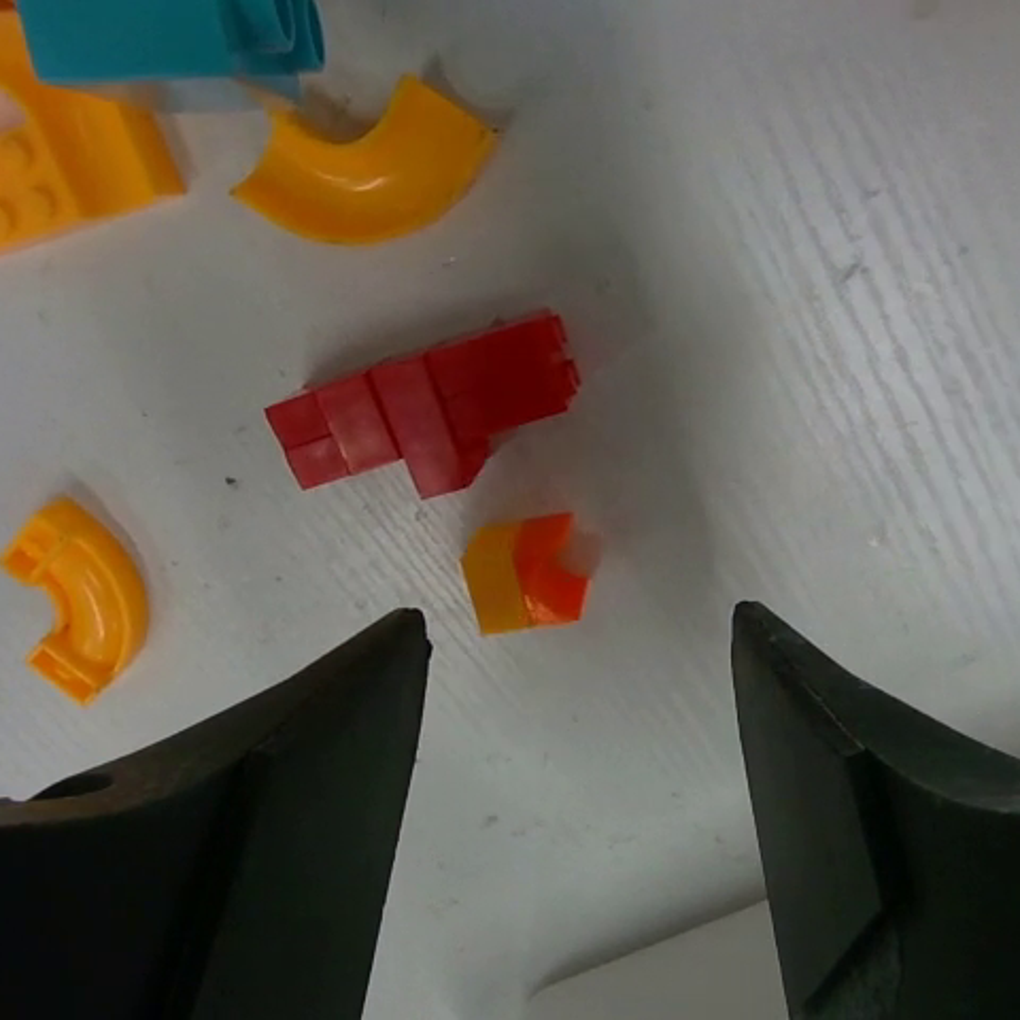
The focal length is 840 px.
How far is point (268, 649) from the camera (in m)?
0.177
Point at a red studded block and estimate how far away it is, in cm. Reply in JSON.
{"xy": [430, 409], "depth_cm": 14.0}
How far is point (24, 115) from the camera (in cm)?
13.8
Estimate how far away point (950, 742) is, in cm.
8.5
